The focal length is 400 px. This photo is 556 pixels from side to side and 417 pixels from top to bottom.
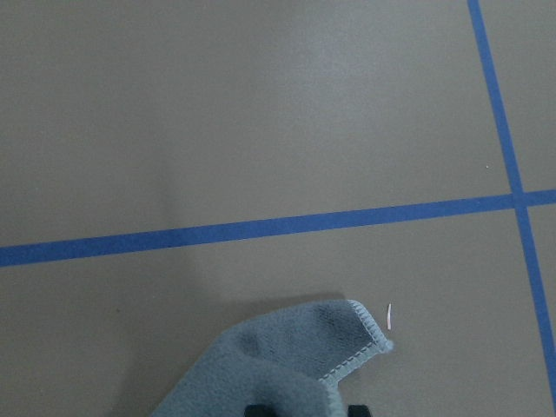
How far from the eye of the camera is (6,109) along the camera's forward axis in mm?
218

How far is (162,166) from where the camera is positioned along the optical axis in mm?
231

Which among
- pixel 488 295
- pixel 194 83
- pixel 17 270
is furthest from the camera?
pixel 488 295

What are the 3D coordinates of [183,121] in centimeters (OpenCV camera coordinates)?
(-5.6, -5.3, 23.8)

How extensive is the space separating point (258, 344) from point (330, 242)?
73 millimetres

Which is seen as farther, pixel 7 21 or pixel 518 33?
pixel 518 33

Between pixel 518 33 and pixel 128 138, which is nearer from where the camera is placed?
pixel 128 138

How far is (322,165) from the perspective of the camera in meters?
0.25

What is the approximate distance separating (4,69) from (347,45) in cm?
20.4

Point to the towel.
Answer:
[296, 364]

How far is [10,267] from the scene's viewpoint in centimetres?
20.7

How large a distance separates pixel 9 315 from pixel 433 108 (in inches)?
11.04

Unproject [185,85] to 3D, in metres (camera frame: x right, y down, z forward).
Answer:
(-0.055, -0.075, 0.241)

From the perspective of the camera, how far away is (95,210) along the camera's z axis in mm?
220

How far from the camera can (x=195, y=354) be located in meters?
0.22

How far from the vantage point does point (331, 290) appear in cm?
24.1

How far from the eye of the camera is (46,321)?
20.7 cm

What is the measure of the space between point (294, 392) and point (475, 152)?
0.20 m
